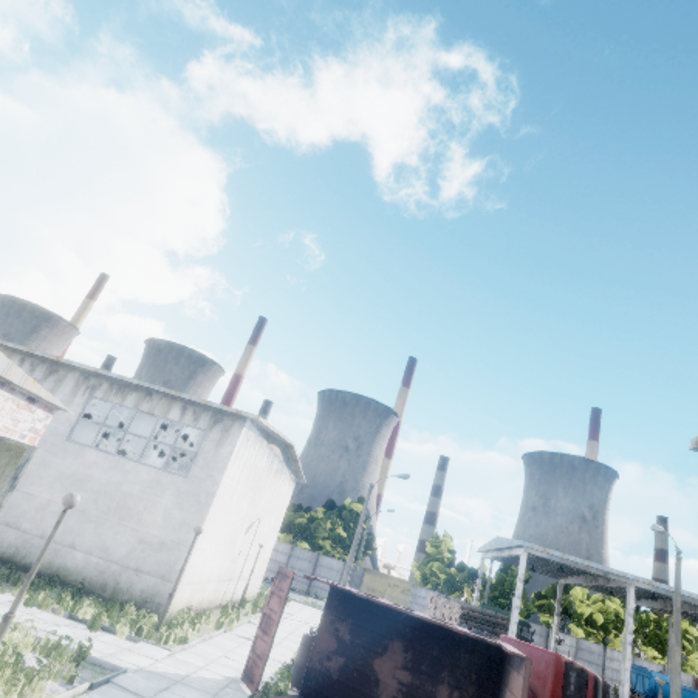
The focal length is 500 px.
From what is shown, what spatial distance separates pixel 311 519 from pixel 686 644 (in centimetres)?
4415

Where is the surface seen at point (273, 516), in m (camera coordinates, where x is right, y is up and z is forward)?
(-4.74, -10.62, 32.09)

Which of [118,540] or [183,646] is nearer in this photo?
[183,646]

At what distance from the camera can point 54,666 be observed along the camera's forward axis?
10.6 metres

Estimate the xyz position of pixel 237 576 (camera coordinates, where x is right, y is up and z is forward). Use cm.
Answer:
(-593, -1225, 2739)

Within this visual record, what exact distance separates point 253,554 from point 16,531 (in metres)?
12.9

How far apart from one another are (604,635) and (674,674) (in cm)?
4047

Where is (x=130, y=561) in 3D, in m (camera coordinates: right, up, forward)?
(-8.28, -8.09, 19.58)

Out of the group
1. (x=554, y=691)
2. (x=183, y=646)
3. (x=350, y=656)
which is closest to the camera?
(x=554, y=691)

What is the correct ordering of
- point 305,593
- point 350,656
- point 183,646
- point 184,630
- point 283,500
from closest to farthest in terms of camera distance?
point 350,656, point 183,646, point 184,630, point 283,500, point 305,593

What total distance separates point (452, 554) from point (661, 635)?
2453cm

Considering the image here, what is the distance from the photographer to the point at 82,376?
895 inches

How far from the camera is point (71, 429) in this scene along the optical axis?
2182 centimetres

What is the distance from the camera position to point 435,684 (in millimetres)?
12818

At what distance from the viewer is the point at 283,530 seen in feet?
182

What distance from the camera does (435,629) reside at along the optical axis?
13.4m

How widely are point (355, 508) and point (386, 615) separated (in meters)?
47.3

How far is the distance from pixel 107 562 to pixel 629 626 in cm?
3065

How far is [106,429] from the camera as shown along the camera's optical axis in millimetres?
38567

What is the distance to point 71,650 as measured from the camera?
12.4 meters

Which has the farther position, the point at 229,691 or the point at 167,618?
the point at 167,618

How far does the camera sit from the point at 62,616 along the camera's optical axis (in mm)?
15426
